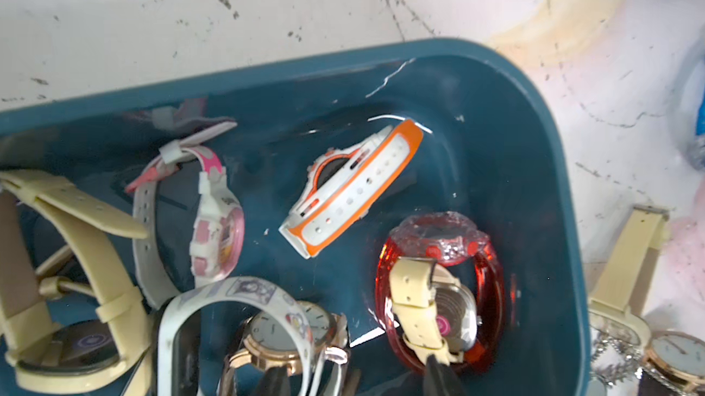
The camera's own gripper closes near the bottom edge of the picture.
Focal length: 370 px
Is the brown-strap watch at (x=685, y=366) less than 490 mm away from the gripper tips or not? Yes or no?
Yes
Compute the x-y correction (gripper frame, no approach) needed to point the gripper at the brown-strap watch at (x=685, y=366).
198 mm to the right, 105 mm down
